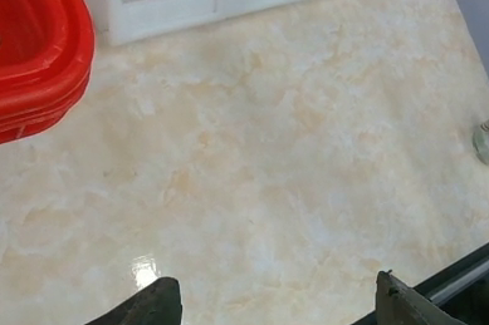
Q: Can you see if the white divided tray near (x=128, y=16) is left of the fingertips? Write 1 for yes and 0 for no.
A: 1
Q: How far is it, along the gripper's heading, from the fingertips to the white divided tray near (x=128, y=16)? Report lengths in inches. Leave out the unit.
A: 10.9
